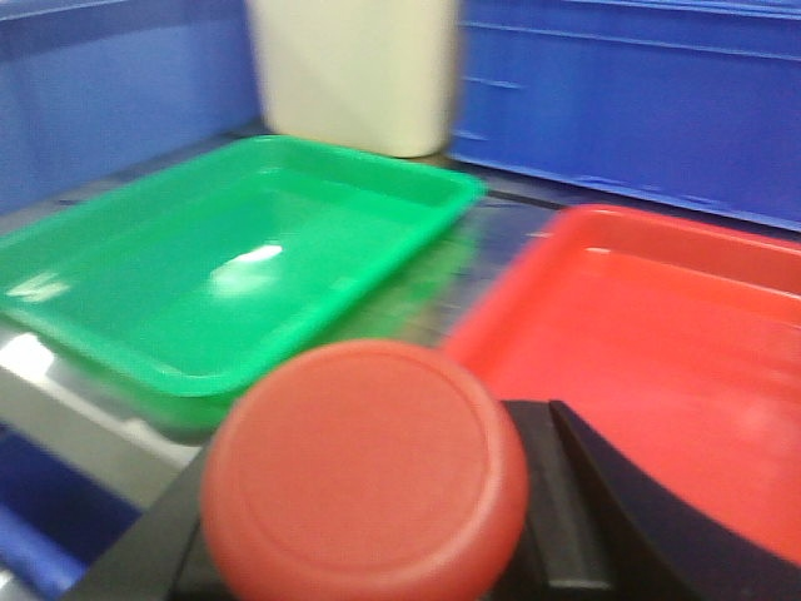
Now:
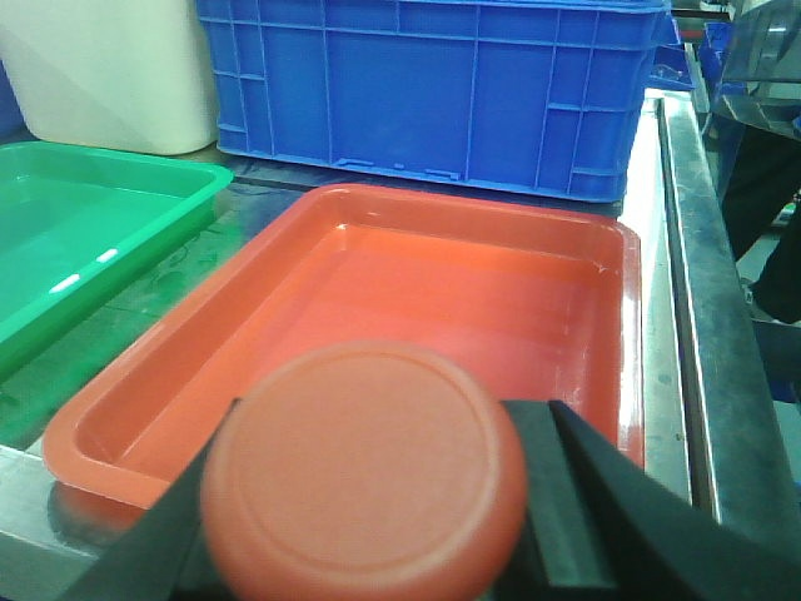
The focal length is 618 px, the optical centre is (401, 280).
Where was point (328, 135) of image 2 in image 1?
[576, 150]
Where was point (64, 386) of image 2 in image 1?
hidden
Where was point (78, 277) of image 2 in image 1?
[352, 279]
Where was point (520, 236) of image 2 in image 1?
out of view
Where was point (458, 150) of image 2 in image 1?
[733, 179]
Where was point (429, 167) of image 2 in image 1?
[692, 194]
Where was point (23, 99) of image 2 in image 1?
[271, 92]
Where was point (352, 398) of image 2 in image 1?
moved
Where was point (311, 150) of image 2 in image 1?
[552, 164]
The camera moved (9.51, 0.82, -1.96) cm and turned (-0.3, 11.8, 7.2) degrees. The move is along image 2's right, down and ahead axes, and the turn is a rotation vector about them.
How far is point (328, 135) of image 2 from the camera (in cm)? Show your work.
Same point in image 1: (576, 150)
Lens distortion: small
Corrected for the turn = (576, 150) rotated by (0.3, -11.8, -7.2) degrees = (428, 139)
Parallax in x = 428 − 328 = 100 px
Pixels from centre = 428 − 401 = 27 px
Depth = (focal length × move right − pixels from centre × move ahead) / parallax = (618 × 9.51 − 27 × (-1.96)) / 100 = (5877.18 − (-52.92)) / 100 = 5930.1 / 100 = 59.3 cm
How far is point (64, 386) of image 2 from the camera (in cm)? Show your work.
Same point in image 1: hidden, so can't triangulate
Depth by eye ≈ 35.5 cm
